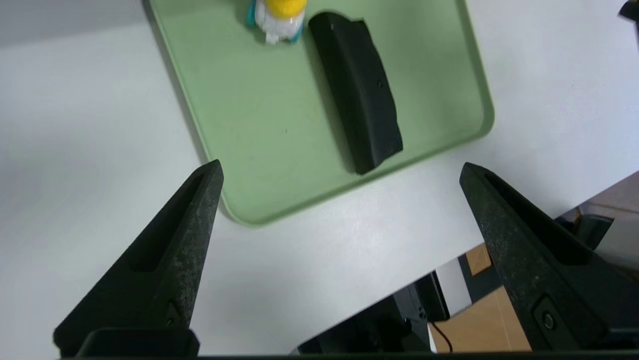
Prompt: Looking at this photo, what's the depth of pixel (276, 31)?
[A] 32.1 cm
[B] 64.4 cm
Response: A

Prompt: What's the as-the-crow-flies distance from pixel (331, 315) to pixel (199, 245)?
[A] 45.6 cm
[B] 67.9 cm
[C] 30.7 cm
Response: C

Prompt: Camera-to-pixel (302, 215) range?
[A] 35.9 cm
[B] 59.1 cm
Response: A

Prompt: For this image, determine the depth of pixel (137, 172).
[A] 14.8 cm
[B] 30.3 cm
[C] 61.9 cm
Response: B

